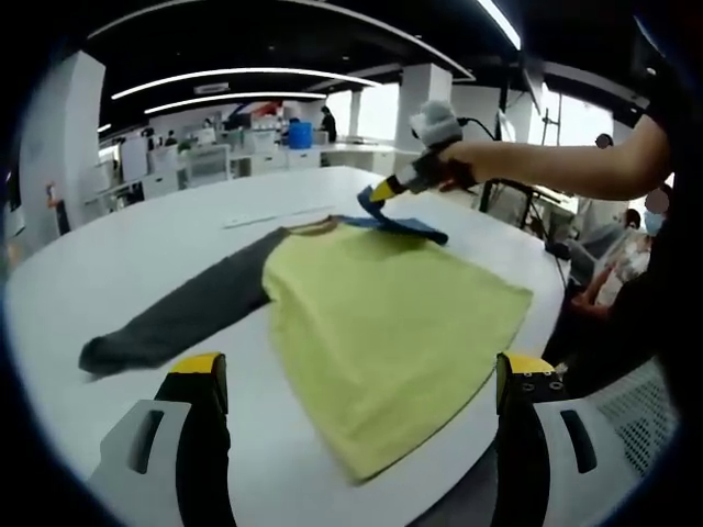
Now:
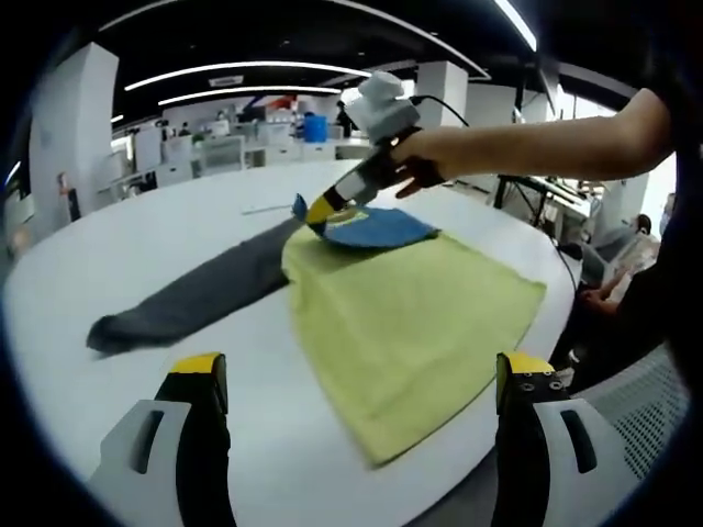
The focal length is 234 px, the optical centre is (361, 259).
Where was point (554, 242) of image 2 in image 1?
[541, 243]
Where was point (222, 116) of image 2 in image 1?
[208, 124]
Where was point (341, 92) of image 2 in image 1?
[326, 97]
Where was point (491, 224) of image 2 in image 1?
[477, 229]
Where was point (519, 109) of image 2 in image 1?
[503, 110]
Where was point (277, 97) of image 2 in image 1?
[262, 103]
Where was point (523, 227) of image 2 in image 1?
[510, 230]
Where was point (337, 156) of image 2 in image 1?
[323, 162]
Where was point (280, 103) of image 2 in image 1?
[266, 110]
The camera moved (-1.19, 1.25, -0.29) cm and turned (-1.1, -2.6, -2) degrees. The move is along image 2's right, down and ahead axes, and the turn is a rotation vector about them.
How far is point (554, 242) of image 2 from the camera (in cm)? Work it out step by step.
In image 1: (541, 243)
Lens distortion: too large to triangulate
Estimated depth ≈ 50.5 cm
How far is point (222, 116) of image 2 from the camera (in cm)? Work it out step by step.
In image 1: (208, 124)
Lens distortion: too large to triangulate
Estimated depth ≈ 446.4 cm
